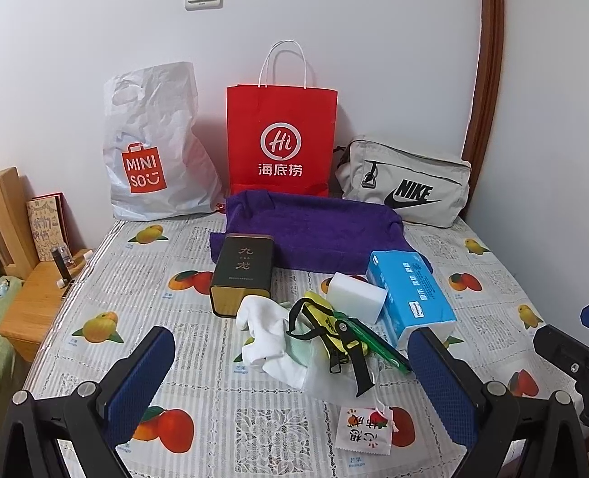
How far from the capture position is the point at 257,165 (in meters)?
0.59

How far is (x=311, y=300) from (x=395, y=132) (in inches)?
23.16

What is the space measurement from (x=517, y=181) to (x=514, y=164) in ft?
0.16

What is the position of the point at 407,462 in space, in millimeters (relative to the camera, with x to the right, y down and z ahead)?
(122, 238, 208)

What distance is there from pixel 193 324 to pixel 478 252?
2.057 ft

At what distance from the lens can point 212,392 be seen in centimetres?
27.4

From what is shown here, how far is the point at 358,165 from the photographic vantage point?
25.09 inches

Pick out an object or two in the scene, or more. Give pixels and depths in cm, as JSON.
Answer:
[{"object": "white Miniso bag", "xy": [152, 148], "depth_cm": 44.6}, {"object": "red paper bag", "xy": [281, 139], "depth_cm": 56.1}, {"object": "dark tea tin", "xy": [242, 279], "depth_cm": 35.1}, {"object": "grey Nike pouch", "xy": [406, 184], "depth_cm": 60.5}, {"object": "small white sachet", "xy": [365, 429], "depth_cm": 24.2}, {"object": "blue tissue pack", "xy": [410, 293], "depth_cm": 35.5}]

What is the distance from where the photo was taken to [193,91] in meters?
0.46

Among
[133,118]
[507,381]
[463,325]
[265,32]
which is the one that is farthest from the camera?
[265,32]

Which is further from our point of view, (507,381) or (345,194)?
(345,194)

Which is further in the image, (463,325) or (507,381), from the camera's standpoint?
(463,325)

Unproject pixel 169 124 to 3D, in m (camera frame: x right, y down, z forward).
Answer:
(-0.229, -0.212, 0.445)

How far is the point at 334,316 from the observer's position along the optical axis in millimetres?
352

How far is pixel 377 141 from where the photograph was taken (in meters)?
0.61

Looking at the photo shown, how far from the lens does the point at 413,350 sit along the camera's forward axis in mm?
101

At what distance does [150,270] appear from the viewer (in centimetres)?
43.6

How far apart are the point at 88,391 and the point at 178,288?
1.221 feet
